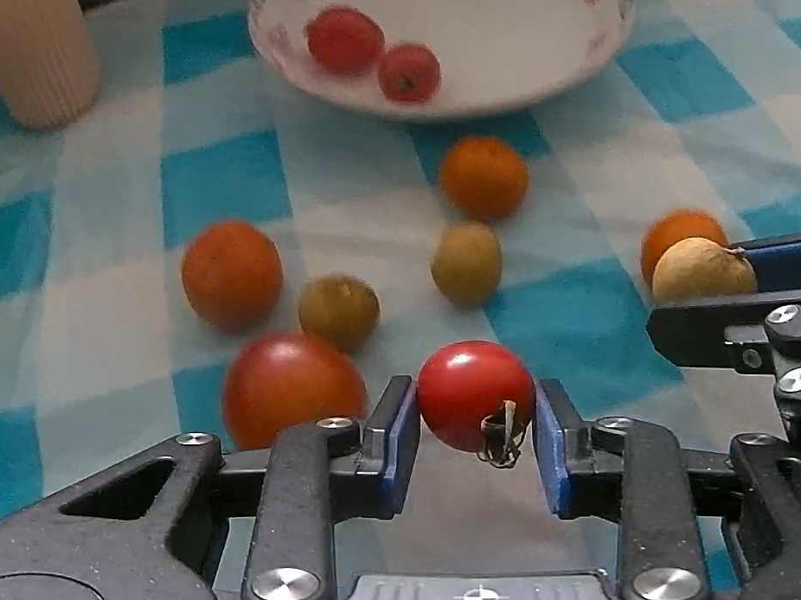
**Reading the photo left to right like a line of English text, do you come to the ribbed pink cylinder @ [3, 18] before or after the photo's centre?**
Before

**If the robot visits the yellow-green fruit @ [464, 267] first and then the ribbed pink cylinder @ [3, 18], which way does it travel between them, right or left?**
Left

**Suppose a haze effect is added that grows stronger toward the bottom of the picture; which of the yellow-green fruit @ [464, 267] or the ribbed pink cylinder @ [3, 18] looks hazier?**
The yellow-green fruit

**Ranking the objects by how close they appear to the image's bottom edge, closest first, does the yellow-green fruit @ [464, 267] rank above the ribbed pink cylinder @ [3, 18]?**
Yes

